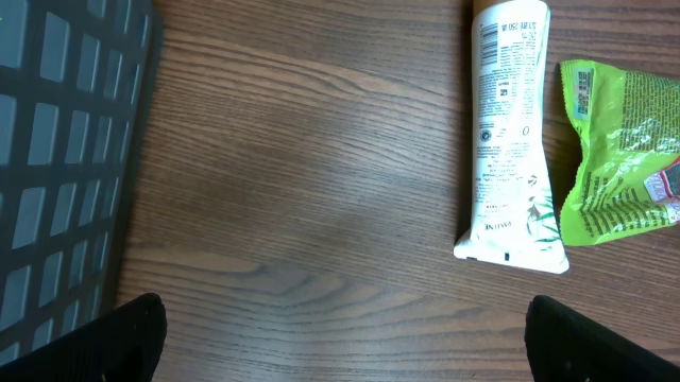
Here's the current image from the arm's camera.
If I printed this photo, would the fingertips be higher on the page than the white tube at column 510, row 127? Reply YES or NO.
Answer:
NO
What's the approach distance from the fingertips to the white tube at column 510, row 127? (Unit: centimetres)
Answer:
Roughly 15.4 centimetres
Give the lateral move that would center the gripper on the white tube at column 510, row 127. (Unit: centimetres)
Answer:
Right: 11.3 centimetres
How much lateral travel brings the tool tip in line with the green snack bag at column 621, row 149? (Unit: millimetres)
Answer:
Right: 202 millimetres
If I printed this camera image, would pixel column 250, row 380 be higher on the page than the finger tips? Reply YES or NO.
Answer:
NO
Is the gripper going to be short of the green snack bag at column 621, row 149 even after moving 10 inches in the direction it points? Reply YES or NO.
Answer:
NO
